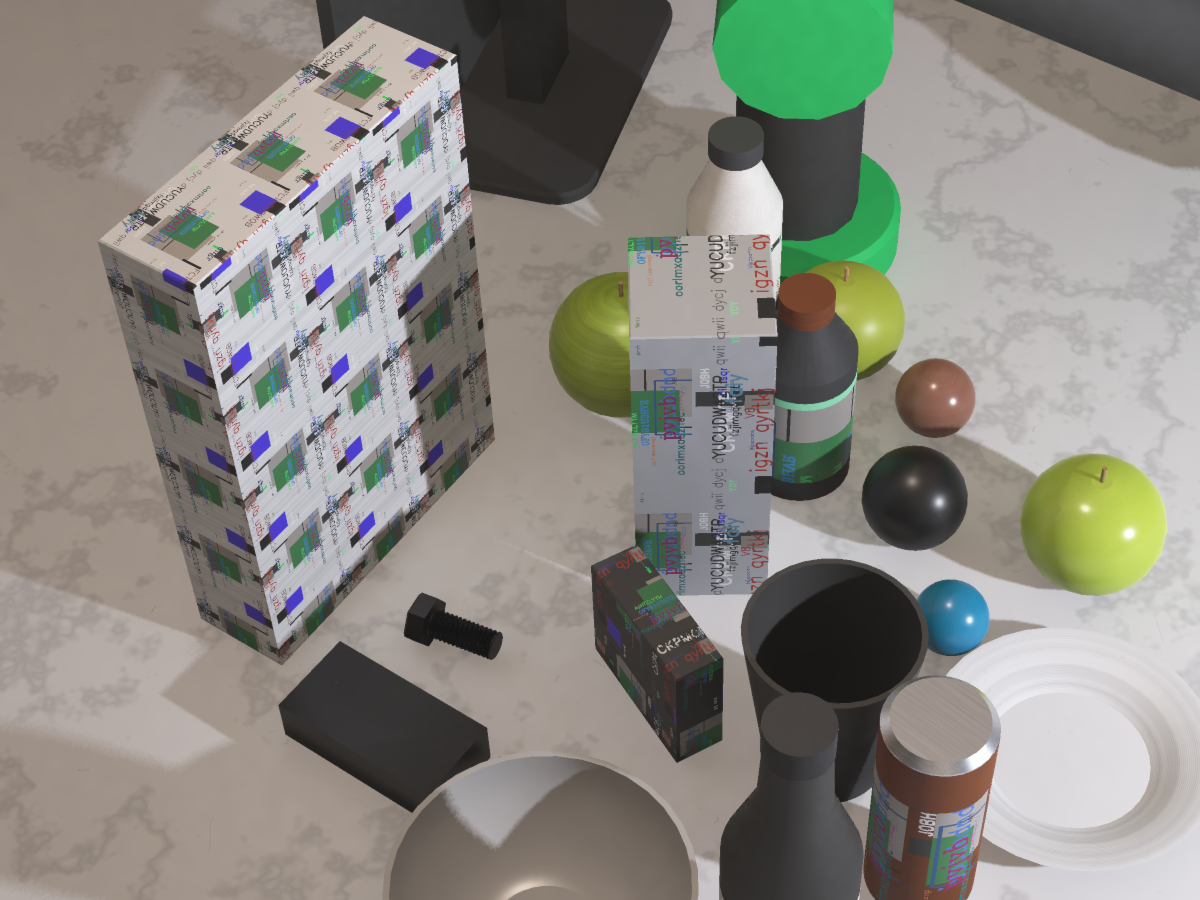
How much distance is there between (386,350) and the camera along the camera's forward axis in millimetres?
1125

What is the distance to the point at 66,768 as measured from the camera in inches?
44.61

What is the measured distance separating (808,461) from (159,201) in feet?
1.294

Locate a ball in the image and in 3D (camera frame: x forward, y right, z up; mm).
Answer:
(914, 498), at (1169, 166, -26)

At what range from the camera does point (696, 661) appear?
1077mm

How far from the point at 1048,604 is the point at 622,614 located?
9.48 inches

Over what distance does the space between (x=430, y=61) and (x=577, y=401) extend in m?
0.262

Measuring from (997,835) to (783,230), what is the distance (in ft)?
1.344

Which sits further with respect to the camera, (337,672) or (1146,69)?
(1146,69)

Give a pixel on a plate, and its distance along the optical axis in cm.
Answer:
(1087,749), 111.7 cm

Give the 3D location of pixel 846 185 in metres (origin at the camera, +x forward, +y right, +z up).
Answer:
(1.307, 0.145, 0.156)

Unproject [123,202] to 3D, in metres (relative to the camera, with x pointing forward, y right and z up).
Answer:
(1.417, -0.304, 0.158)

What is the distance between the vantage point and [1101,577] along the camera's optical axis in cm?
114.6

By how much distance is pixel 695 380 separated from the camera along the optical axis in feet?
3.500

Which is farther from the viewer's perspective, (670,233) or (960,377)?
(670,233)

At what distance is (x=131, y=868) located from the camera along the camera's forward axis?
1.093 meters

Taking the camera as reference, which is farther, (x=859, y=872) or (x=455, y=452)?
(x=455, y=452)

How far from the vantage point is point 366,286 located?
3.553ft

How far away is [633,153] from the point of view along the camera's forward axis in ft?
4.702
